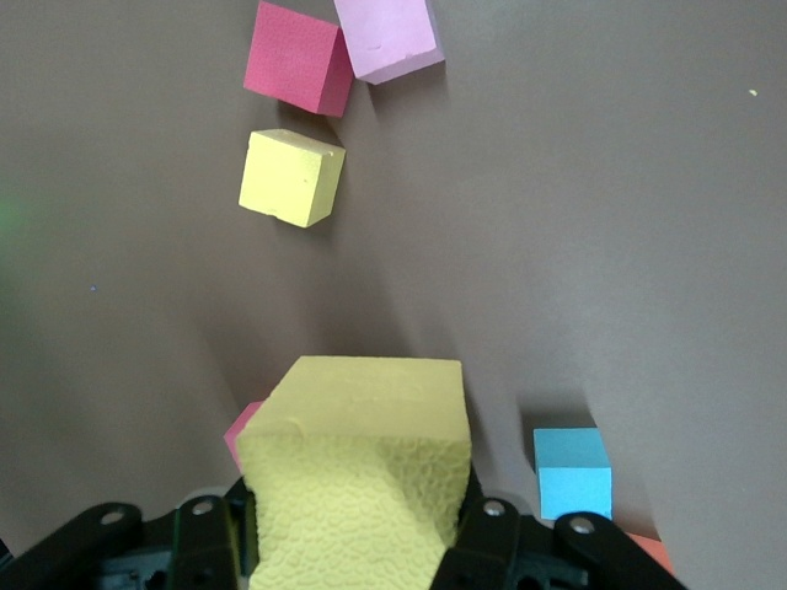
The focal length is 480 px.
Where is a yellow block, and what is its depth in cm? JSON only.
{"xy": [290, 172], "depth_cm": 36.1}
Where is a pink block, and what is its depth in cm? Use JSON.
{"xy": [299, 66], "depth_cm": 33.7}
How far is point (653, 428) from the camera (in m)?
0.45
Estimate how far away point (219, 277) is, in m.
0.48
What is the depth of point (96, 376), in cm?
55.6
